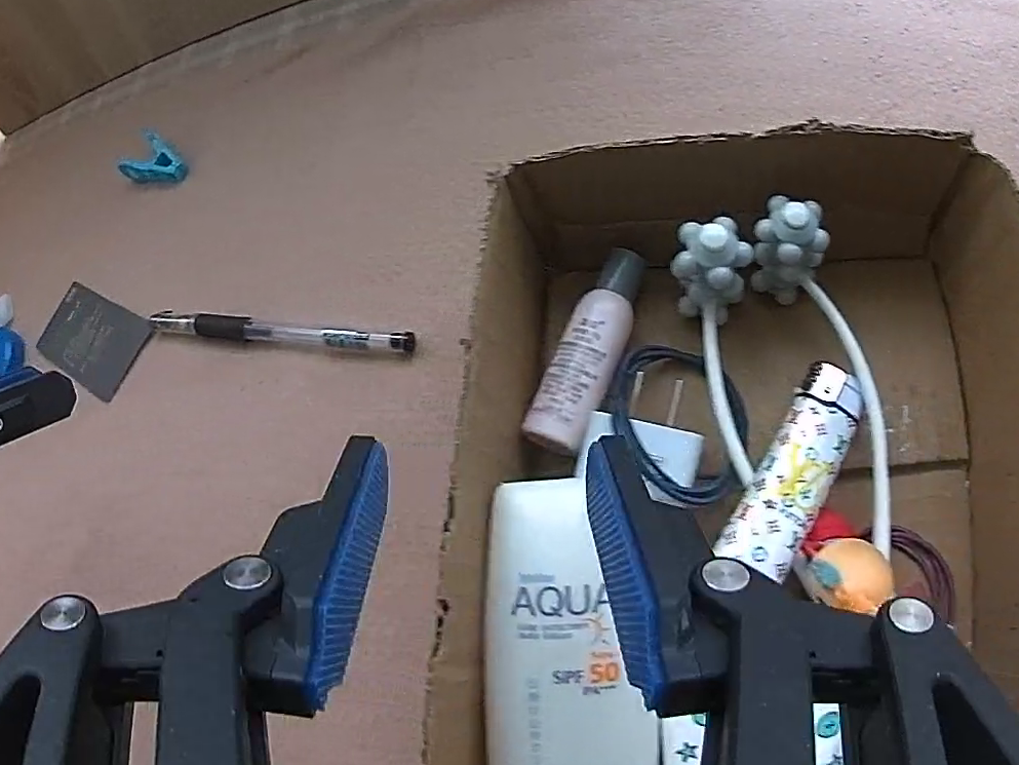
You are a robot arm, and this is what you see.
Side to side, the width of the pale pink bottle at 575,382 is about 2.0 centimeters.
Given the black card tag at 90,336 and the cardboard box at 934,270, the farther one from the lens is the black card tag.
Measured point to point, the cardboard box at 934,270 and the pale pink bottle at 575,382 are 14.5 centimeters apart.
